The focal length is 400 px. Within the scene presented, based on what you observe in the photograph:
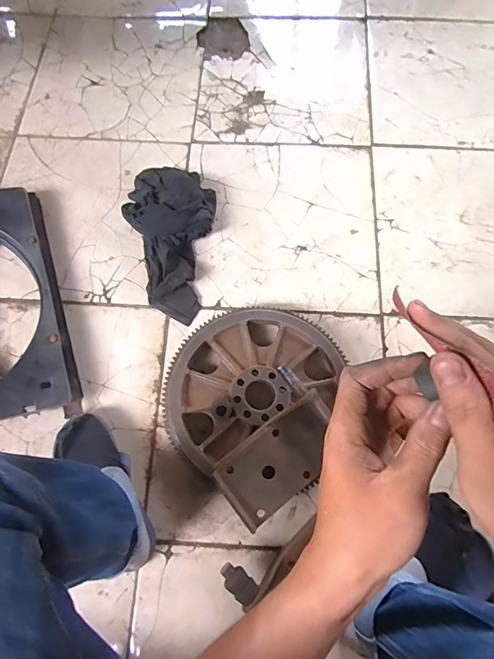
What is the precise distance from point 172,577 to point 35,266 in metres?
0.606

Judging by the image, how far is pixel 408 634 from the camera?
0.435m

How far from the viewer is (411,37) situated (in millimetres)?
978

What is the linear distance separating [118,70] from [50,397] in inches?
31.68

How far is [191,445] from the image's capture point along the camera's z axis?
63.8 cm

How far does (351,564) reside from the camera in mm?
212

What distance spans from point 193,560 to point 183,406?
239mm

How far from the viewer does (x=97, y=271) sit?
2.624 feet

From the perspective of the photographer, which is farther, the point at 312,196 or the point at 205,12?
the point at 205,12

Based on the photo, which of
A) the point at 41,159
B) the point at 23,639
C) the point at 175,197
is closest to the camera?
the point at 23,639

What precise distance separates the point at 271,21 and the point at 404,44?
33.5 cm

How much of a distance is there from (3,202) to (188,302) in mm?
411

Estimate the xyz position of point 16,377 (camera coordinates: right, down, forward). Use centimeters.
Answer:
(-39.3, 8.1, 67.8)

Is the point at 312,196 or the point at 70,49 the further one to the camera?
the point at 70,49

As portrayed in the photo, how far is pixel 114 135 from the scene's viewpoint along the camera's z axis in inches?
36.34

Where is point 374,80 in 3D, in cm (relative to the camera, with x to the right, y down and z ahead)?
(29.6, -57.7, 93.6)

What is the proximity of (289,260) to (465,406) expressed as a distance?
2.104ft

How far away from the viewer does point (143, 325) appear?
762 millimetres

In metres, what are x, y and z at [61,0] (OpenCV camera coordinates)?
(-0.482, -0.855, 1.050)

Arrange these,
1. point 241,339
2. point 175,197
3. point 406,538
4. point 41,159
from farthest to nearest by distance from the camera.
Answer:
point 41,159 → point 175,197 → point 241,339 → point 406,538

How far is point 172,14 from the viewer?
103.1 cm

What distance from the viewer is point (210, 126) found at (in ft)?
3.026

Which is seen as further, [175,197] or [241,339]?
[175,197]
